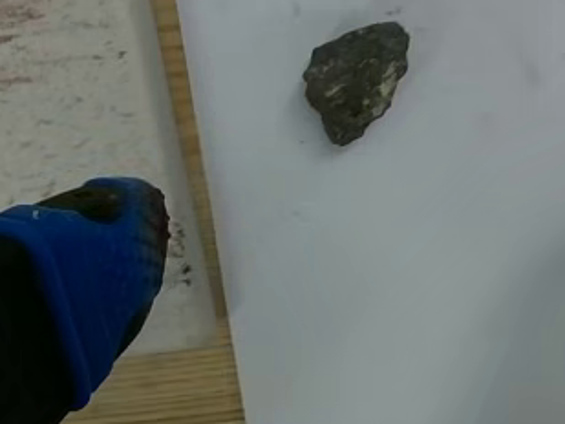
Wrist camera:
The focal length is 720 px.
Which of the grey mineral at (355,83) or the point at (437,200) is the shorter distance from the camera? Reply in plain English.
the grey mineral at (355,83)
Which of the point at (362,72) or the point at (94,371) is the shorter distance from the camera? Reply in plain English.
the point at (94,371)
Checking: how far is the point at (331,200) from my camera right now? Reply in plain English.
Estimated at 0.175m.
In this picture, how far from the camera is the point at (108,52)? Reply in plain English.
0.156m or so.
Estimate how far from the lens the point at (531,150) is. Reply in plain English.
Maybe 0.165m.
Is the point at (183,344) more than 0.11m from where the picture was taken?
Yes.
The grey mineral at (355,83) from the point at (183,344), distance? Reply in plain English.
Just about 0.076m.
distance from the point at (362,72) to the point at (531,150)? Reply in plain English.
~0.048m
